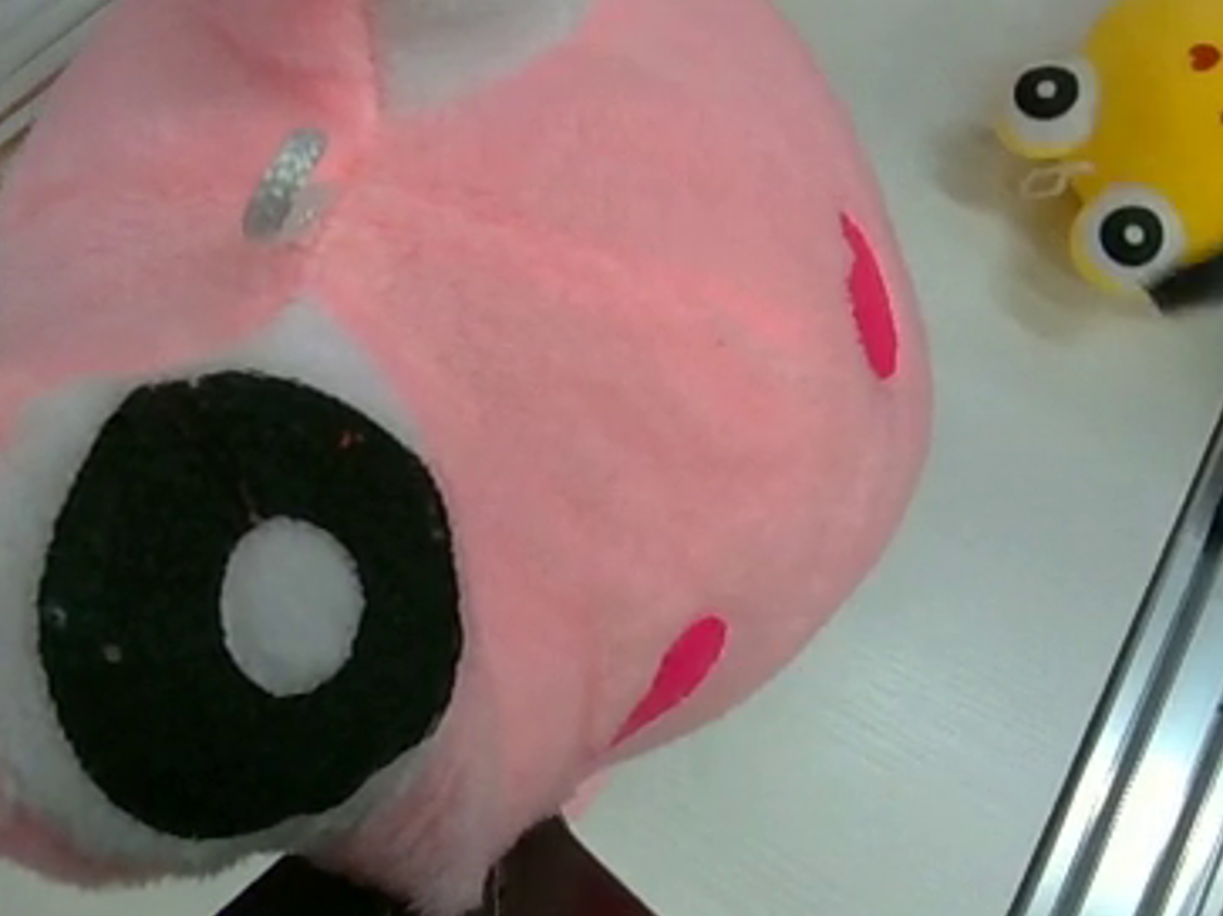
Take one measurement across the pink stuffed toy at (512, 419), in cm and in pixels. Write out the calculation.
Actual size ~ 7.8 cm
Opposite edges: (6, 181), (857, 582)
Size in pixels = sqrt((857 - 6)**2 + (582 - 181)**2) = 941 px
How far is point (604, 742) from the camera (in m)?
0.10
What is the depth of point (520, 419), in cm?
9.0
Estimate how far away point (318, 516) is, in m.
0.08
